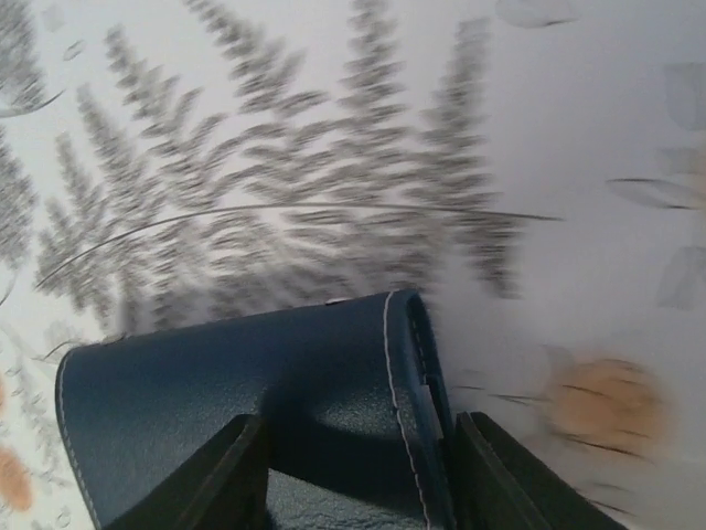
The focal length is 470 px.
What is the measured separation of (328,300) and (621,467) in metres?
0.065

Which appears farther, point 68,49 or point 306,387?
point 68,49

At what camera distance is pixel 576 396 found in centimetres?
8.5

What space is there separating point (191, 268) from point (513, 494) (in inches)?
3.71

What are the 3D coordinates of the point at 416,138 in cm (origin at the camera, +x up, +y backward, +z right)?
(2.4, -9.0, 1.2)

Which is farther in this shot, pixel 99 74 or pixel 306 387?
pixel 99 74

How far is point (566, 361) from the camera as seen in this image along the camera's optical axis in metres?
0.084

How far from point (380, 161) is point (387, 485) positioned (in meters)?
0.061

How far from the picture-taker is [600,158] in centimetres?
7.7

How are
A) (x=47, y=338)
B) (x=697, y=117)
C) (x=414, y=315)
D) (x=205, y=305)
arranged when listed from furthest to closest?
(x=47, y=338) → (x=205, y=305) → (x=414, y=315) → (x=697, y=117)

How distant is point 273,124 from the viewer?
0.345 feet

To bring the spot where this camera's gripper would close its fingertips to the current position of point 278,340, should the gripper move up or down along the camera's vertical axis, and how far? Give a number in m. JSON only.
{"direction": "up", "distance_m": 0.020}

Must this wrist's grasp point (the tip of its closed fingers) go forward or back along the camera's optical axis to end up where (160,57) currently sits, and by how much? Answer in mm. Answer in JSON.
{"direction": "forward", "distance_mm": 23}

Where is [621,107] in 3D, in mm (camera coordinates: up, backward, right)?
(25, -74, 42)

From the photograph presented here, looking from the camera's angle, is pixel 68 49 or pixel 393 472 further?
pixel 68 49

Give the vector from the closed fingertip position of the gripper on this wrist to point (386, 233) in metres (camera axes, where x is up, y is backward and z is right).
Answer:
(0.041, -0.002, 0.004)

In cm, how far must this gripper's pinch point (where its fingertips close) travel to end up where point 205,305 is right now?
5.6

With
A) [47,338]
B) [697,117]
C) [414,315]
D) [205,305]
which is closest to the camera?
[697,117]

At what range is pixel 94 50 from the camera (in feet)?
0.420

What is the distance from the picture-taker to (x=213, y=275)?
122 millimetres

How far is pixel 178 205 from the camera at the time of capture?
12.3cm

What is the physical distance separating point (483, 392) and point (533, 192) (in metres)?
0.040

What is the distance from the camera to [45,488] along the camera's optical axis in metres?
0.183

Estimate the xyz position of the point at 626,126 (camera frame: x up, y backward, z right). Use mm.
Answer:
(22, -74, 43)

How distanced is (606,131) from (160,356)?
10.0 centimetres

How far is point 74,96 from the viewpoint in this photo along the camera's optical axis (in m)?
0.135
